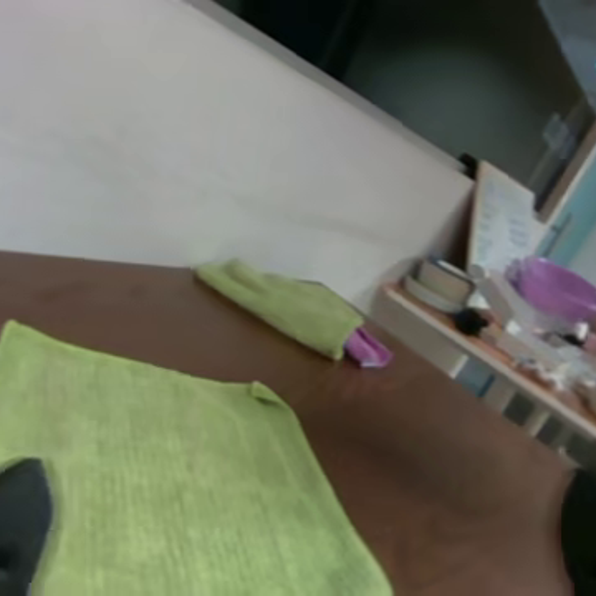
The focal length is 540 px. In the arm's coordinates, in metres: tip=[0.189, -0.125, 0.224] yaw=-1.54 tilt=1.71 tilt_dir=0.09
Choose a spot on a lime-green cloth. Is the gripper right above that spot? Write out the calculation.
Lime-green cloth: at (199, 512)
Where the gripper would land: below the image
Offset right in the image ≈ 0.027 m
Offset up in the image ≈ 0.260 m
Image right, in the arm's axes = (cos(yaw), sin(yaw)) = (cos(-1.54), sin(-1.54)) = (0.031, -1.000)
Image up, in the arm's axes = (-sin(yaw), cos(yaw)) = (1.000, 0.031)
Move = offset right × image right + offset up × image up = 0.027 × (0.031, -1.000) + 0.260 × (1.000, 0.031) = (0.261, -0.019) m
Target = tip + move = (0.189, -0.125) + (0.261, -0.019) = (0.450, -0.144) m
Length of the move = √(0.261² + (-0.019)²) = 0.262 m
Lined up (within 0.02 m)? 0.262 ≥ 0.02, so no
